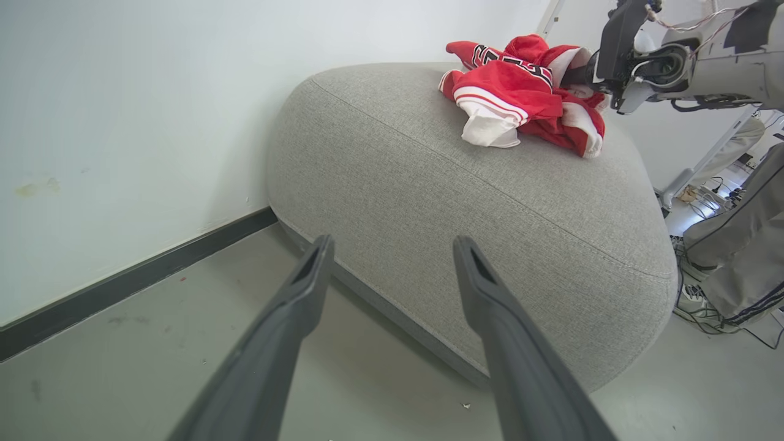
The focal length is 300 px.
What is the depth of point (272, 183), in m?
0.453
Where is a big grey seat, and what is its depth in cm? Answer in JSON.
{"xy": [429, 184], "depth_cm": 32.8}
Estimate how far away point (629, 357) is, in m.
0.302
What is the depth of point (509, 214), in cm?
30.5
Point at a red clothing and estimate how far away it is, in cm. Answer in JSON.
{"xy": [521, 92], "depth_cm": 32.1}
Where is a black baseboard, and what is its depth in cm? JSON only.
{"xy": [135, 279], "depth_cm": 40.8}
